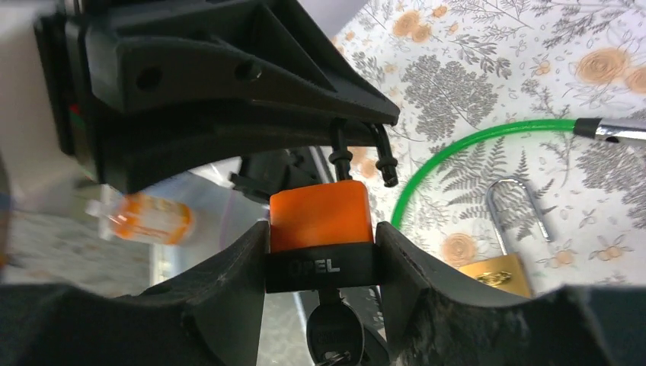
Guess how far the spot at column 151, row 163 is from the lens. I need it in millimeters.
114

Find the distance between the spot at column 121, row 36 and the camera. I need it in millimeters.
82

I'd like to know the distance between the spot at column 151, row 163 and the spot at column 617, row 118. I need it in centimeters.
39.4

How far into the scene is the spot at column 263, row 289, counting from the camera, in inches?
4.7

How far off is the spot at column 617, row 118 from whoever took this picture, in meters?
0.310

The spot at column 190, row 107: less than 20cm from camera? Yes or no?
yes

